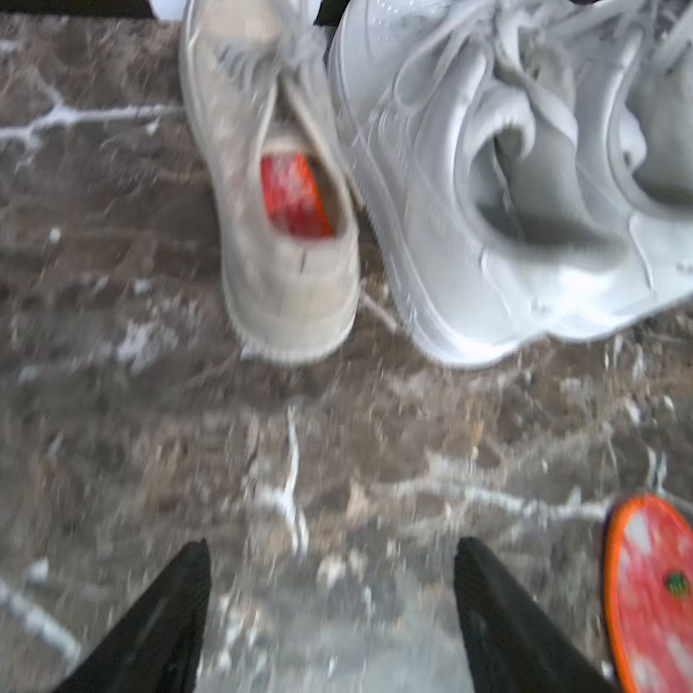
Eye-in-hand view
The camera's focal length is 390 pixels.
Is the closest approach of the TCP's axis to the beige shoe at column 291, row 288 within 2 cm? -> No
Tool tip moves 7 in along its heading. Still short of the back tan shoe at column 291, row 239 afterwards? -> No
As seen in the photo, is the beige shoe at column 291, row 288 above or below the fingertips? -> Above
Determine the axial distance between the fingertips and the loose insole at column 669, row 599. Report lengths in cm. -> 7.4 cm
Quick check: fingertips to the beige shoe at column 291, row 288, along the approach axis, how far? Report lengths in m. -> 0.104 m
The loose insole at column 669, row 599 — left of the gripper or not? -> No
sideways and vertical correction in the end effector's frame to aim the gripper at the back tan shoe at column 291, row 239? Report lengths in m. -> 0.014 m left, 0.048 m up
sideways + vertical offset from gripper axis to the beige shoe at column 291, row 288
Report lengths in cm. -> 1.5 cm left, 2.7 cm up
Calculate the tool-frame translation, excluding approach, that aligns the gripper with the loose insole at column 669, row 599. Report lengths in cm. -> 19.9 cm right, 14.1 cm down
